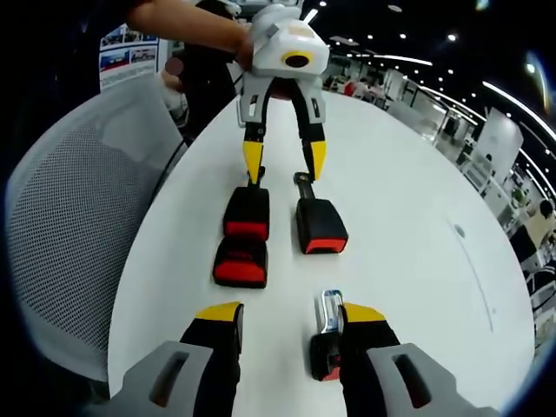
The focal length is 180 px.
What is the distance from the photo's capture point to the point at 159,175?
0.886ft

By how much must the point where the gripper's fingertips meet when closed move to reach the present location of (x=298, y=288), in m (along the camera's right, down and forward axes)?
(0.010, 0.013, 0.050)

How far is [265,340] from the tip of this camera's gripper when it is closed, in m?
0.06

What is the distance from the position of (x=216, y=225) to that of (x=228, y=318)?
150 mm

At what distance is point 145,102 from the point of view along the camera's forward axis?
21.5 cm

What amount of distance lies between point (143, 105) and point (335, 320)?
427 millimetres

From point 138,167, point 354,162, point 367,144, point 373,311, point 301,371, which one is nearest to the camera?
point 373,311

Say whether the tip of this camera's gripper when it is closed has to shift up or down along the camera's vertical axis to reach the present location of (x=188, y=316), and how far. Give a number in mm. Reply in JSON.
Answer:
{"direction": "down", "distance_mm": 34}

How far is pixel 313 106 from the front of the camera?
7.53 inches

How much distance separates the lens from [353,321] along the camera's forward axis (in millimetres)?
77

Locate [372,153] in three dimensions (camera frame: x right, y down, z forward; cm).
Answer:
(23.9, -16.7, 44.1)

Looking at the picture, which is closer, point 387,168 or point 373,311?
point 373,311

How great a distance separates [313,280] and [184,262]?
0.459 feet

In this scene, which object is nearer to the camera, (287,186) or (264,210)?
(264,210)

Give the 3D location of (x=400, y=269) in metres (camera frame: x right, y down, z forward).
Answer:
(0.153, 0.073, 0.203)

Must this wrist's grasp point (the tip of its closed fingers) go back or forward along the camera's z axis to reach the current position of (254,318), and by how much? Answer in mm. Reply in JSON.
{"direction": "forward", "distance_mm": 24}

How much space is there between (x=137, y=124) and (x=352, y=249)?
1.279 feet

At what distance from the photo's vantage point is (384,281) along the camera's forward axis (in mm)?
189

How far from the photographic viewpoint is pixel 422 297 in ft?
0.57

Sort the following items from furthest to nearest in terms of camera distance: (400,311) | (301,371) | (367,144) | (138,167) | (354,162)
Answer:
1. (367,144)
2. (354,162)
3. (138,167)
4. (400,311)
5. (301,371)

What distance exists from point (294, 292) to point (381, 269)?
116mm

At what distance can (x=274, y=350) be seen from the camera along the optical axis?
0.13m

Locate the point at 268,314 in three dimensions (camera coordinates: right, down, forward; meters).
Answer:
(-0.015, 0.093, 0.153)

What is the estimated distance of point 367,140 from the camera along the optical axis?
0.51 metres

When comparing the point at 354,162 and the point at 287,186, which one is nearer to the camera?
the point at 287,186

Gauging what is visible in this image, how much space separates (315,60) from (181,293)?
0.881 feet

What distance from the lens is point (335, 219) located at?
207mm
